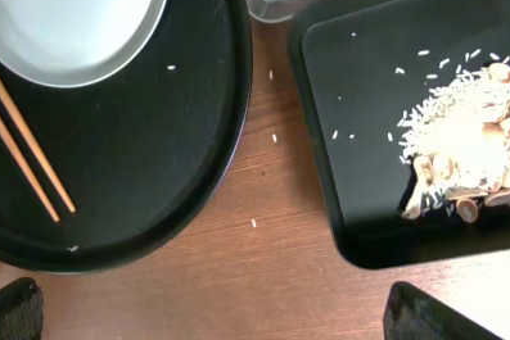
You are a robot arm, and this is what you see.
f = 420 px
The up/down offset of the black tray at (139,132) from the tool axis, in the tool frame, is 61 millimeters down.
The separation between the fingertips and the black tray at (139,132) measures 266 millimeters.
